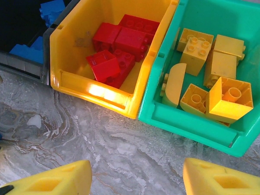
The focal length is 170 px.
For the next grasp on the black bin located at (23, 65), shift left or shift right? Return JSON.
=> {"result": "left"}
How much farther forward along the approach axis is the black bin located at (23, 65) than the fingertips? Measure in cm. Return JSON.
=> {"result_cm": 16}
